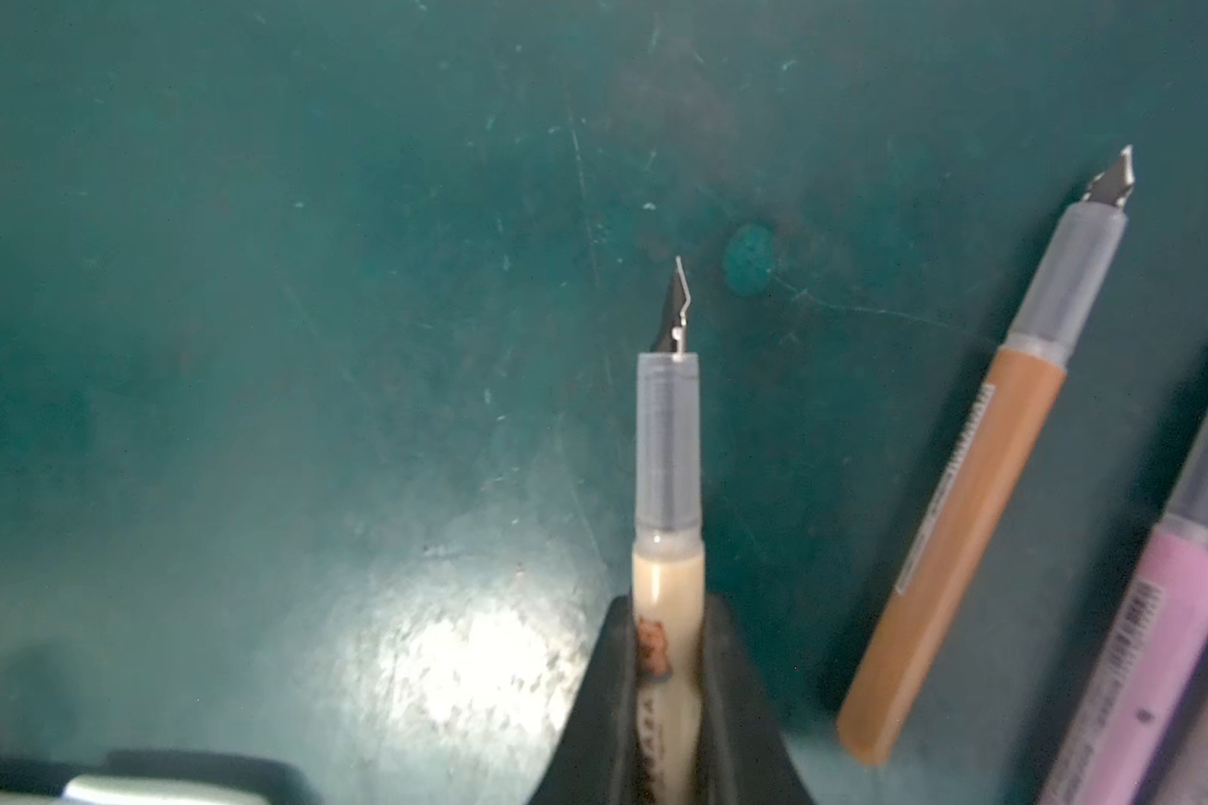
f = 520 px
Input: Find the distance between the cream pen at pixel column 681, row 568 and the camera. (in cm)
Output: It's 8.1cm away.
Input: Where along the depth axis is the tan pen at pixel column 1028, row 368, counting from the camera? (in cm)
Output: Around 9.9cm.
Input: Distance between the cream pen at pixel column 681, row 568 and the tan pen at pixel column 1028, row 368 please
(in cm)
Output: About 7.4cm apart.
